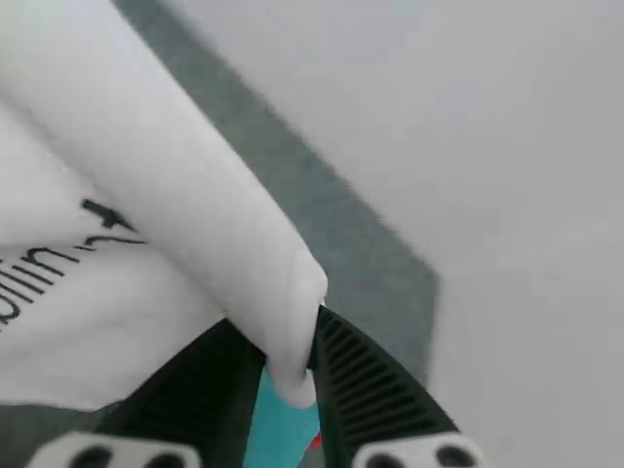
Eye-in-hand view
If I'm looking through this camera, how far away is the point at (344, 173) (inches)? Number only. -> 24.1
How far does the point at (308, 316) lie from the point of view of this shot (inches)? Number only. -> 4.9
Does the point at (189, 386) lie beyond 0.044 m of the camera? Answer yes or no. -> yes
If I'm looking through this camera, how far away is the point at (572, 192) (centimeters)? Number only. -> 56.0
